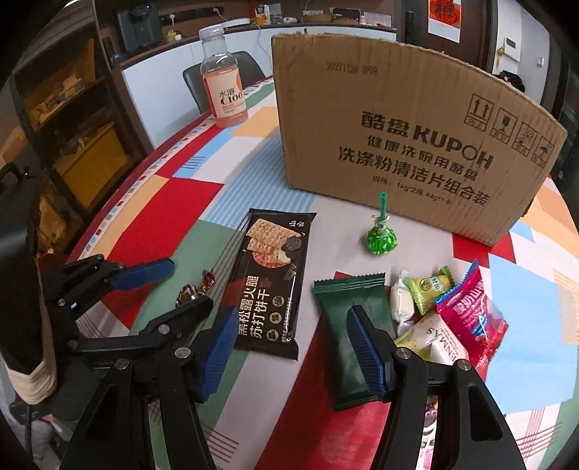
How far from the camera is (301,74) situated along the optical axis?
0.12m

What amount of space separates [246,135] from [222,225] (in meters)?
0.18

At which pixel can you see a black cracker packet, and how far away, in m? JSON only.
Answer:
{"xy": [273, 282], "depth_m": 0.155}

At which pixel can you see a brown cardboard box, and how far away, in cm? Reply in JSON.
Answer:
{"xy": [405, 133], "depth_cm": 12.7}

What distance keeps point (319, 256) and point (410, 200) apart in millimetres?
95

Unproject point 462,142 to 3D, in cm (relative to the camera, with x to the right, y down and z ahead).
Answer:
(11.7, -7.4, 10.7)

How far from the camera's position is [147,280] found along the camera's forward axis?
0.15m

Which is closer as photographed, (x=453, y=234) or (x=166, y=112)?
(x=453, y=234)

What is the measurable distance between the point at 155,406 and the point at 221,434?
2.31 inches

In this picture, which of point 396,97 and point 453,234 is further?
point 453,234

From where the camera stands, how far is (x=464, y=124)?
0.10m

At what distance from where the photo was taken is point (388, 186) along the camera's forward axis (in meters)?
0.17

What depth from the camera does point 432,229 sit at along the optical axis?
0.19 meters

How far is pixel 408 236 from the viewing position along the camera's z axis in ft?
0.60

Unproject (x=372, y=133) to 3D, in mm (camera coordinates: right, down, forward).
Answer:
(58, -84, 139)

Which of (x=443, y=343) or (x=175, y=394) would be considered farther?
(x=443, y=343)

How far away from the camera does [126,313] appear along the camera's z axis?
0.533 feet

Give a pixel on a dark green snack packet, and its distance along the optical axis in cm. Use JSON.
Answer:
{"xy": [338, 312], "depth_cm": 14.4}

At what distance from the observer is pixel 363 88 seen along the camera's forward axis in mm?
113

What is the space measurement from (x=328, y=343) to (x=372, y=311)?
38mm
